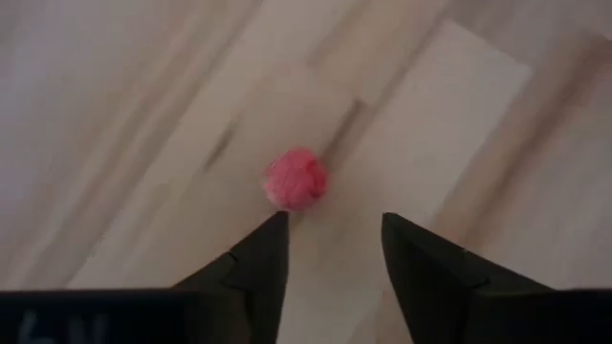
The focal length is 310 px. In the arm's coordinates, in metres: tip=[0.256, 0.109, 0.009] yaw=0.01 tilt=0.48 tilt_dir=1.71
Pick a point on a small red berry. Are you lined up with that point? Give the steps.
Small red berry: at (295, 179)
Spot straight below the gripper: (335, 226)
Offset right in the picture ≈ -0.016 m
Offset up in the picture ≈ 0.019 m
Picture right, in the arm's axes = (cos(yaw), sin(yaw)) = (cos(0.01), sin(0.01)) = (1.000, 0.010)
Picture up, in the arm's axes = (-sin(yaw), cos(yaw)) = (-0.010, 1.000)
Move = offset right × picture right + offset up × picture up = -0.016 × (1.000, 0.010) + 0.019 × (-0.010, 1.000) = (-0.016, 0.019) m
New position = tip + move = (0.256, 0.109) + (-0.016, 0.019) = (0.240, 0.128) m
Distance to move = √((-0.016)² + 0.019²) = 0.025 m
Lined up (within 0.02 m)? 0.025 ≥ 0.02, so no
